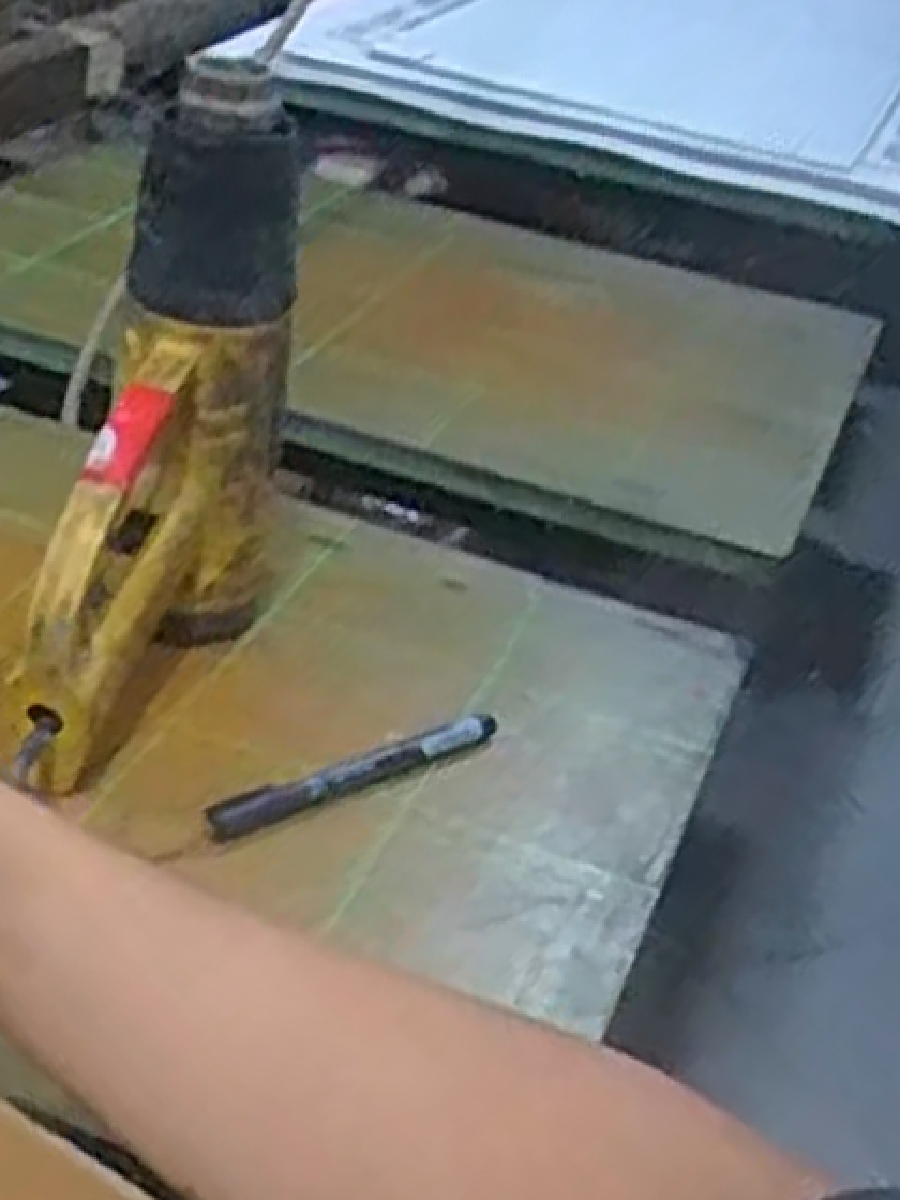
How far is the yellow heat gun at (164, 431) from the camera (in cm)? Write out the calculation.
Edges: (251, 60), (63, 793)
Real span ~ 28.6 cm
Span in the image = sqrt((251 - 63)**2 + (793 - 60)**2) = 757 px
Focal length ~ 1680 px
Depth = focal length * real span / span in the image = 1680 * 28.6 / 757 = 63.5 cm
